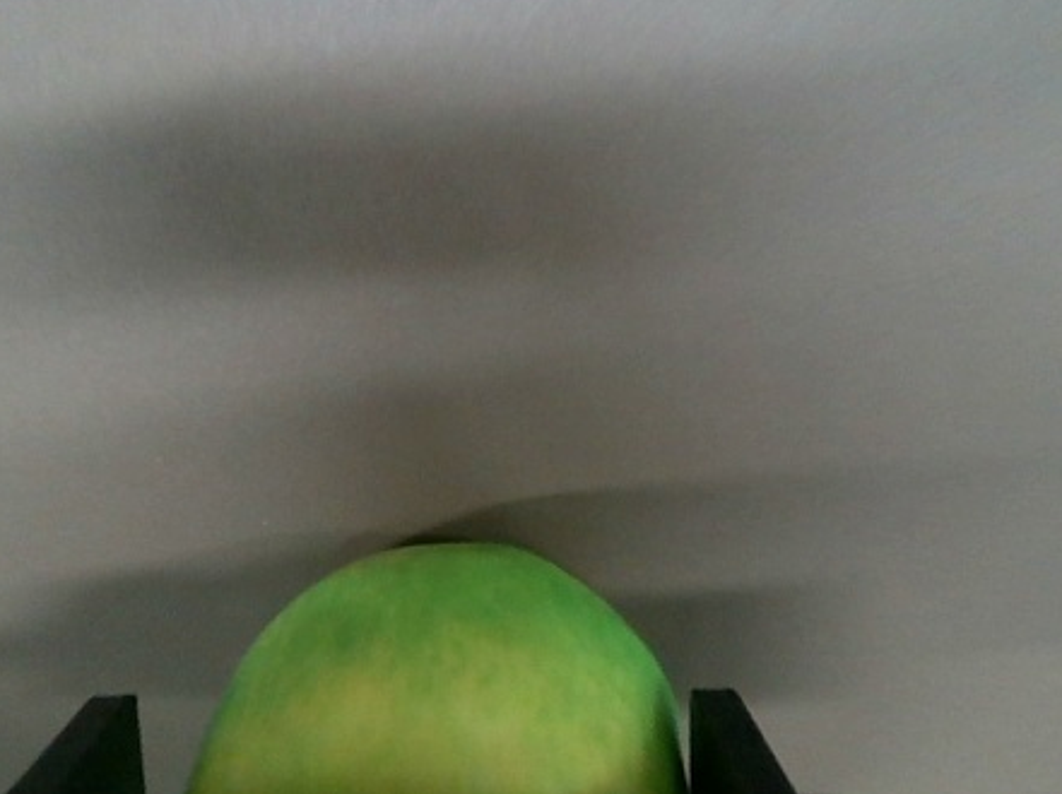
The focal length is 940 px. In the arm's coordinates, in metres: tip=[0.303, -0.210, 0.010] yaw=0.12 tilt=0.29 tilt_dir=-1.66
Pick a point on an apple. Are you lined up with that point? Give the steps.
Apple: pixel (437, 739)
Spot straight below the gripper: (426, 644)
Error right in the picture ≈ 0.007 m
Error up in the picture ≈ 0.025 m (measured parallel to the ground, though from here the point appears below the landing spot)
Picture right, in the arm's axes = (cos(yaw), sin(yaw)) = (cos(0.12), sin(0.12)) = (0.993, 0.120)
Picture up, in the arm's axes = (-sin(yaw), cos(yaw)) = (-0.120, 0.993)
Move = error right · picture right + error up · picture up = 0.007 · (0.993, 0.120) + 0.025 · (-0.120, 0.993) = (0.004, 0.026) m
Goal = tip + move = (0.303, -0.210) + (0.004, 0.026) = (0.307, -0.184) m
Length of the move = √(0.004² + 0.026²) = 0.026 m
Lined up (within 0.02 m)? 0.026 ≥ 0.02, so no
